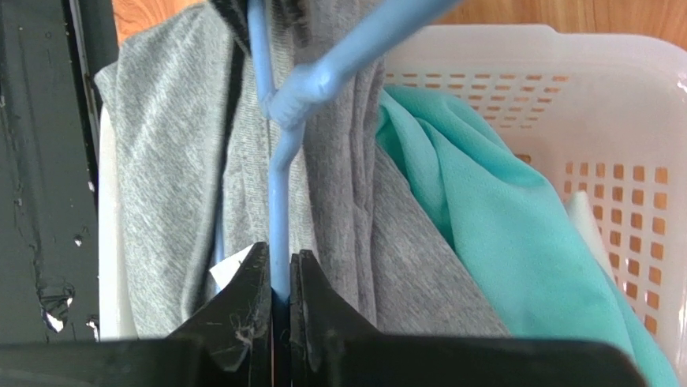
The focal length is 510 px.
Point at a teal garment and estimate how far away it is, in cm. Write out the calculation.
Position in the image: (488, 201)
Edges: (501, 318), (591, 255)
Size in the image = √((591 - 501)² + (318 - 255)²) = 110 px
Physical size ≈ 4.3 cm
Depth = focal length × physical size / size in the image = 510 × 4.3 / 110 = 19.9 cm
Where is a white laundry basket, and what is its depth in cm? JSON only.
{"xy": [600, 104], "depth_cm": 22.1}
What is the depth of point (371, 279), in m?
0.20
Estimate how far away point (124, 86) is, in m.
0.21
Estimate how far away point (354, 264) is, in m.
0.19
